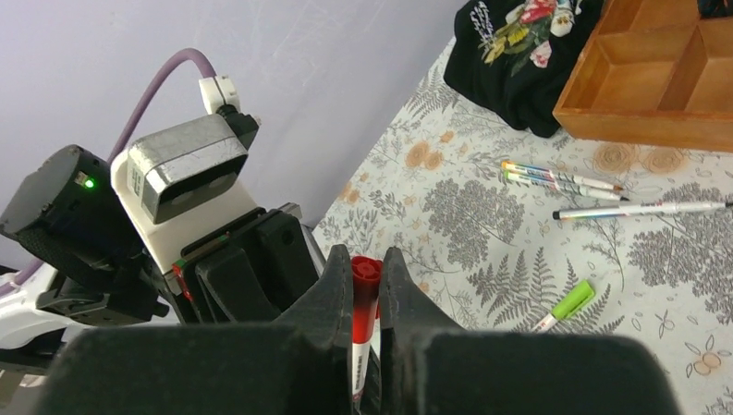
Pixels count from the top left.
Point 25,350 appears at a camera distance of 40.1 cm.
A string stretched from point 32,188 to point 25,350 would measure 28.8 cm.
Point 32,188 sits 21.8 cm from the camera.
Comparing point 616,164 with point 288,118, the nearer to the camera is point 616,164.
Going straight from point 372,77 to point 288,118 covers 16.3 cm.
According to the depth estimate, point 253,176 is 70.0 cm from the camera.
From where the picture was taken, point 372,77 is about 69.8 cm away.
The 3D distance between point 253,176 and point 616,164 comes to 54.2 cm.
